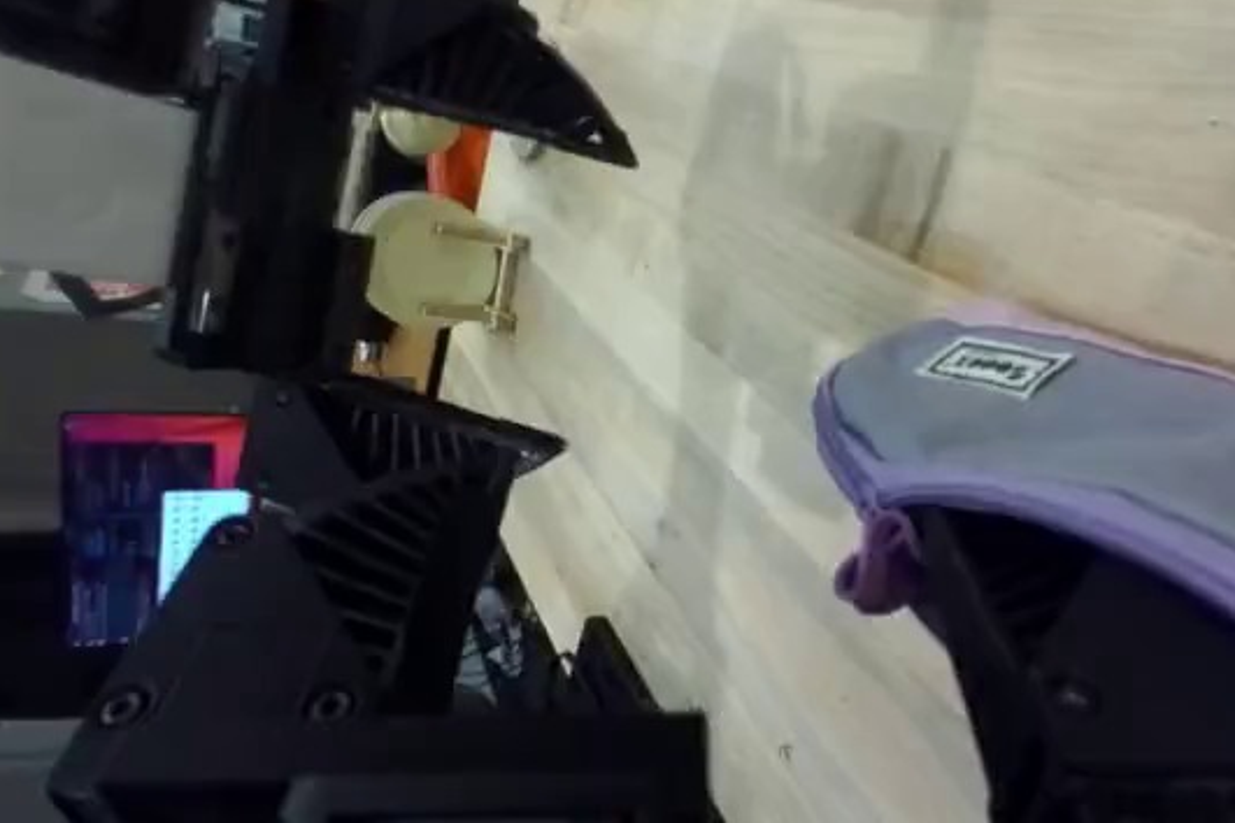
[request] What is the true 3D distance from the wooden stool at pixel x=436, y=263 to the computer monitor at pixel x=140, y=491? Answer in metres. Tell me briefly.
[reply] Around 1.486 meters, point to point.
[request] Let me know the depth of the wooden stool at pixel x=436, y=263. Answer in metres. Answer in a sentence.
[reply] The wooden stool at pixel x=436, y=263 sits about 0.721 meters away.
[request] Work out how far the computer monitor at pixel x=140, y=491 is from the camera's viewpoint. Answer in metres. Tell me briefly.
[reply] Depth: 1.807 meters.
